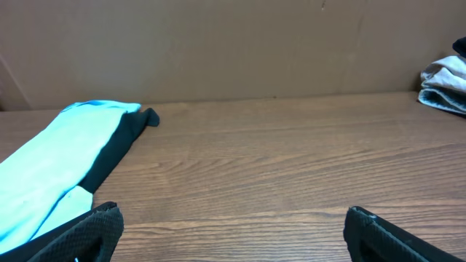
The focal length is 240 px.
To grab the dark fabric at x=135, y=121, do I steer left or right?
left
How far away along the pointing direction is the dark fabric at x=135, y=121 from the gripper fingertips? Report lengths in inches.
14.6
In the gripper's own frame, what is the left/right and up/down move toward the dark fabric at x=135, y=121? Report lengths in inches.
left by 7.9, then down by 4.7
